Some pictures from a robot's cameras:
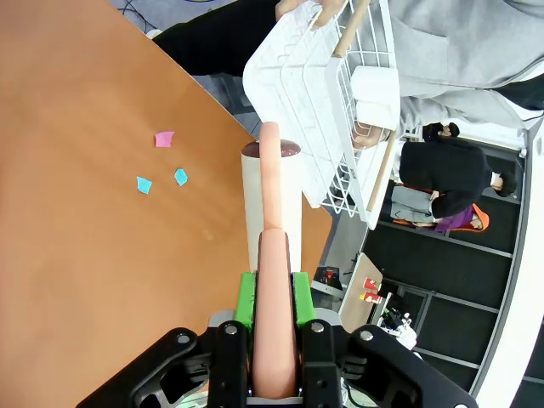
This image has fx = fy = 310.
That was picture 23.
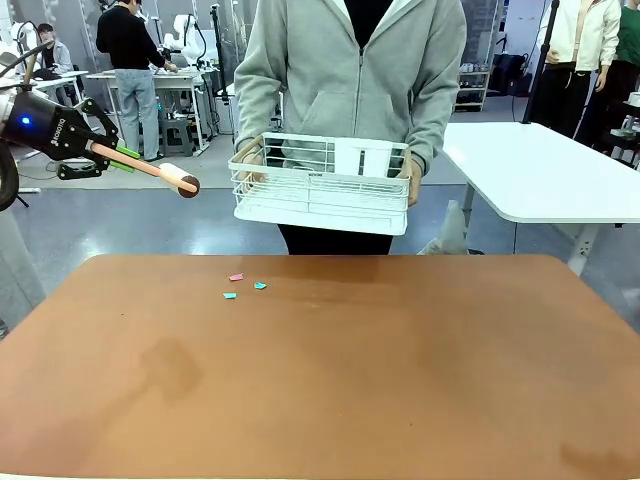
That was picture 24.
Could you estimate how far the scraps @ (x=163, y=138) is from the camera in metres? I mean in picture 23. about 0.43 m
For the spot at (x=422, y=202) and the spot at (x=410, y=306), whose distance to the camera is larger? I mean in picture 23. the spot at (x=410, y=306)
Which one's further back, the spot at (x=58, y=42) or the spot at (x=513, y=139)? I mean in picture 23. the spot at (x=513, y=139)
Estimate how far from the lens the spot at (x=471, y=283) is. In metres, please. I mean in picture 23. about 3.72 m
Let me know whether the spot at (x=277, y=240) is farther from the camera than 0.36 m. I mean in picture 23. nope
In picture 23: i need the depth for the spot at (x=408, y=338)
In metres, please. about 2.00 m
